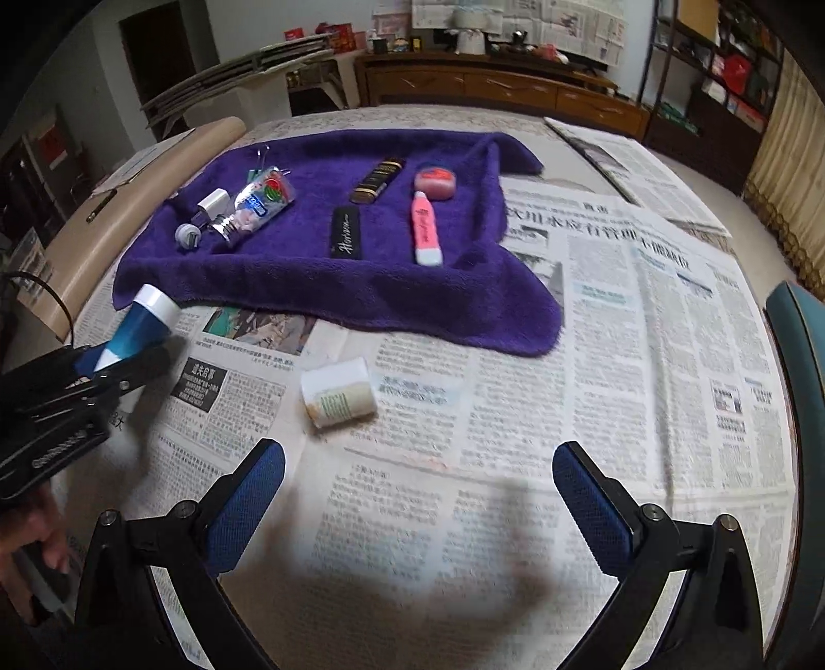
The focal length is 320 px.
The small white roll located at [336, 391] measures 31 millimetres across.
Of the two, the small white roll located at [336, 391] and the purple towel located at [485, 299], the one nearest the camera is the small white roll.
